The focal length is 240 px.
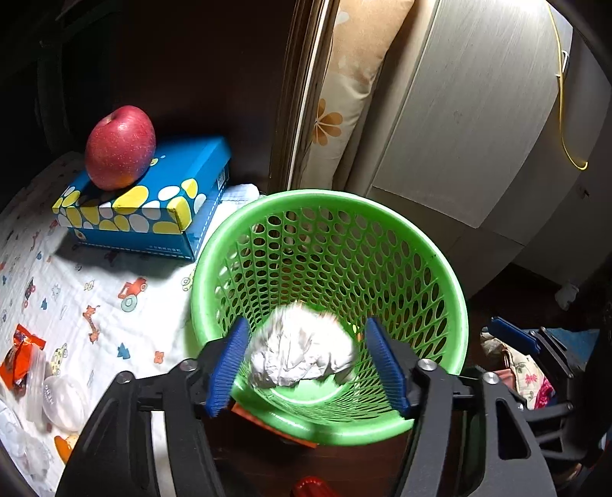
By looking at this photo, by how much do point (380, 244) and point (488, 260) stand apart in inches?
28.00

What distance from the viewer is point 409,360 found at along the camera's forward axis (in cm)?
8.0

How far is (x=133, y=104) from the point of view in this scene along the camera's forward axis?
0.227m

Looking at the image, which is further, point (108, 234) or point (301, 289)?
point (301, 289)

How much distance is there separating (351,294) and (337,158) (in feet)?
1.329

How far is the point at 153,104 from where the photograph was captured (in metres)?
0.232

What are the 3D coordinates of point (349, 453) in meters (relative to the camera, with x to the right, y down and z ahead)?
(0.141, 0.626, 0.564)

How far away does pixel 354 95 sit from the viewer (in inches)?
17.72

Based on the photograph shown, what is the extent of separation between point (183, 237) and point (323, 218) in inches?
6.78

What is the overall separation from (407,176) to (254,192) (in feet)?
1.281

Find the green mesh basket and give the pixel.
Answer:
[457,306]

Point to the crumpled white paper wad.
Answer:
(301,353)

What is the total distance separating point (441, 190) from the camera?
510mm

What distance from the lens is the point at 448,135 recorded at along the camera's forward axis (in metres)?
0.400

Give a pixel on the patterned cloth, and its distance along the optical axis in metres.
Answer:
(114, 317), 0.186 metres

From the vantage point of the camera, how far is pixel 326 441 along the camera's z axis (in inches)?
4.71

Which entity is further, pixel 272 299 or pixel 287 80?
pixel 272 299

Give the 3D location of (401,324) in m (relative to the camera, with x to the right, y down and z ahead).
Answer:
(0.133, 0.089, 0.300)

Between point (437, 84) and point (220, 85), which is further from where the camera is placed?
point (437, 84)

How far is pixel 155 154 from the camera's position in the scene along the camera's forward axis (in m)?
0.229
